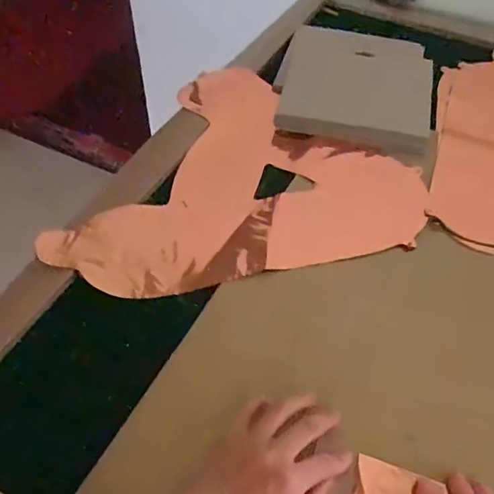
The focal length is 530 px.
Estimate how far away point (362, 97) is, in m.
0.70
